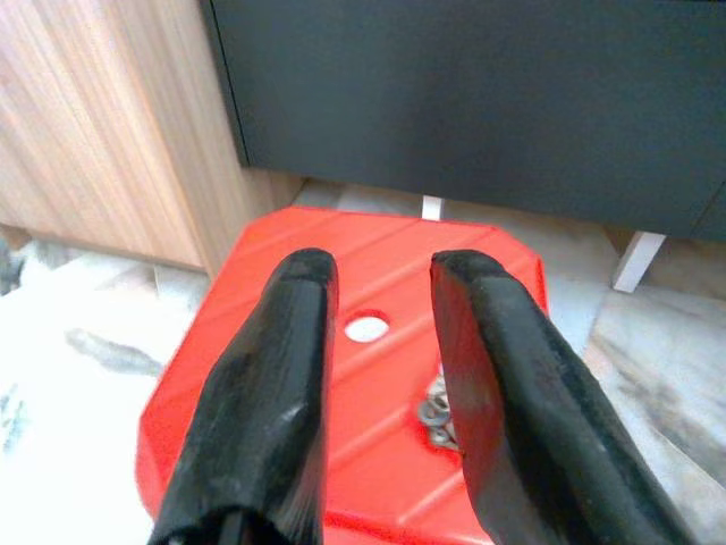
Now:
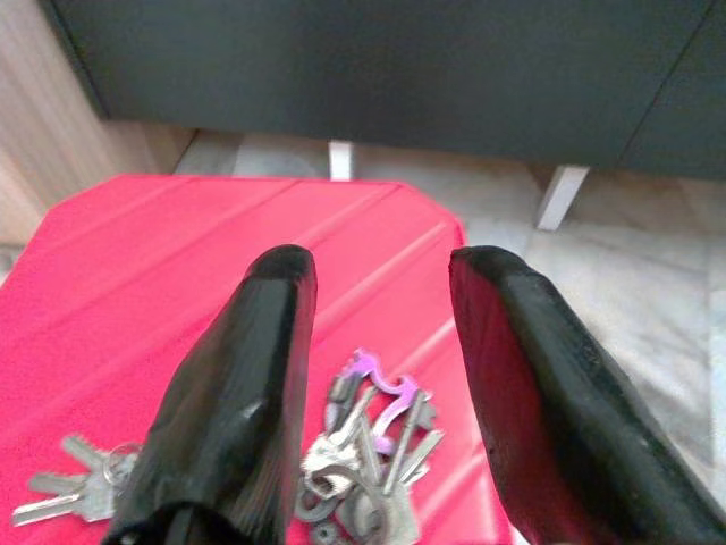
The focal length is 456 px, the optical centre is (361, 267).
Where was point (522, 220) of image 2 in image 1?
[598, 281]
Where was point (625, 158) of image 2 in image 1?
[700, 226]
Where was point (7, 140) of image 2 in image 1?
[181, 177]
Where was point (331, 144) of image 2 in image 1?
[424, 199]
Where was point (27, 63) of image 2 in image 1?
[203, 122]
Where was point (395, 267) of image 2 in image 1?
hidden
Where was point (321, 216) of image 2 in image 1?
[432, 241]
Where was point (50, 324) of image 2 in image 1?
[250, 292]
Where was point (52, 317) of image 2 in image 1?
[251, 288]
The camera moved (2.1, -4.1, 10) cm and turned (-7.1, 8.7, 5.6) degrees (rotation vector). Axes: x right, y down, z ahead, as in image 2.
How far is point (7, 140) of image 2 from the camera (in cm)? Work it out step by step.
Same point in image 1: (181, 177)
Lens distortion: small
With the camera's turn undone = (181, 177) rotated by (7.1, -8.7, -5.6) degrees = (76, 131)
Disparity in x = 76 - 7 = 69 px
Pixels from centre = 76 - 361 = -285 px
Depth = (focal length × move right - pixels from centre × move ahead) / disparity = (456 × 2.1 - (-285) × 10) / 69 = (957.6 - (-2850)) / 69 = 3807.6 / 69 = 55.2 cm
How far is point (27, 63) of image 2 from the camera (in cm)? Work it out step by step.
Same point in image 1: (203, 122)
Lens distortion: small
With the camera's turn undone = (203, 122) rotated by (7.1, -8.7, -5.6) degrees = (92, 66)
Disparity in x = 92 - 27 = 65 px
Pixels from centre = 92 - 361 = -269 px
Depth = (focal length × move right - pixels from centre × move ahead) / disparity = (456 × 2.1 - (-269) × 10) / 65 = (957.6 - (-2690)) / 65 = 3647.6 / 65 = 56.1 cm
